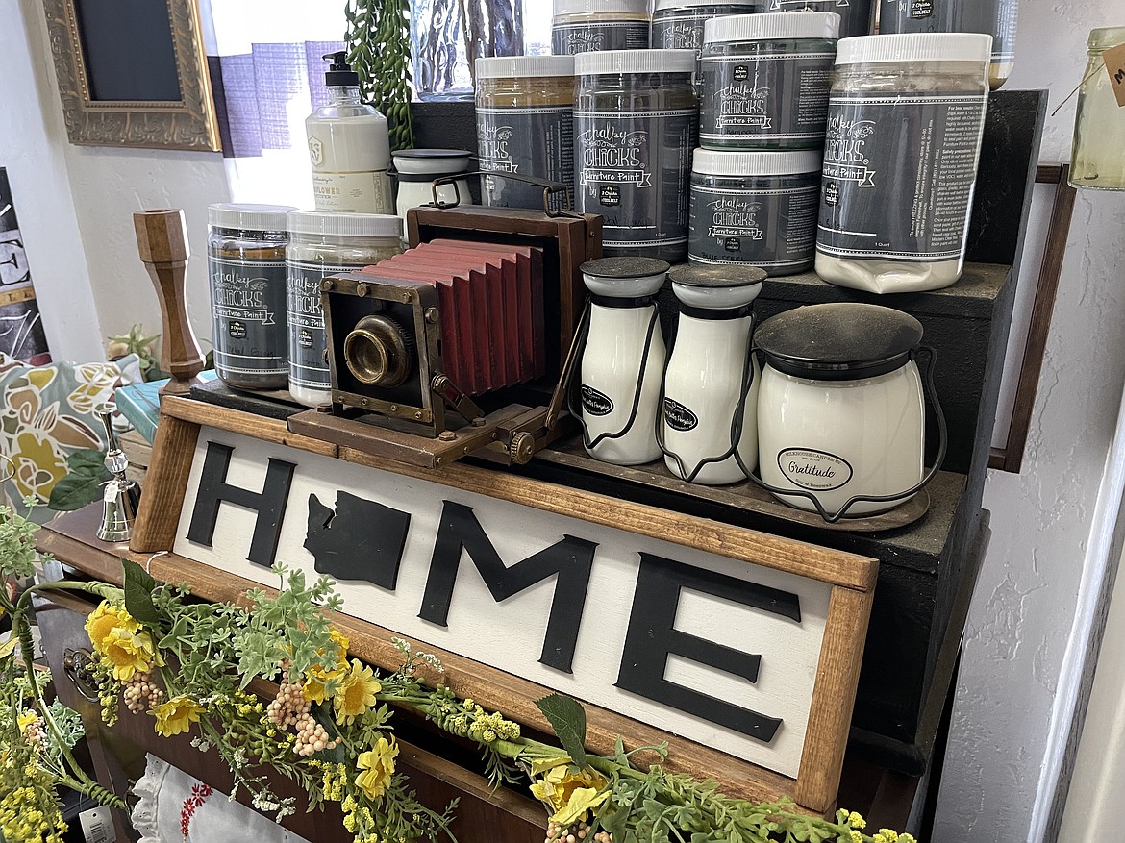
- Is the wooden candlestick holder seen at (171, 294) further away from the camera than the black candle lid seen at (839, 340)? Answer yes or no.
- Yes
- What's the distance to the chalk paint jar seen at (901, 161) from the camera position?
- Looks like 773 mm.
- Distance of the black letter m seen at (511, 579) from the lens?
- Around 867 mm.
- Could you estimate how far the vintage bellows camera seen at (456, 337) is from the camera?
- Looks like 849 mm.
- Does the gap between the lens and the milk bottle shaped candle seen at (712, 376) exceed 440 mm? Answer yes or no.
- Yes
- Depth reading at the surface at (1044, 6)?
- The depth is 982 mm.
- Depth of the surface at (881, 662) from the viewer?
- Approximately 796 mm.
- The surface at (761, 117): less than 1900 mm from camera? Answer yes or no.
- Yes
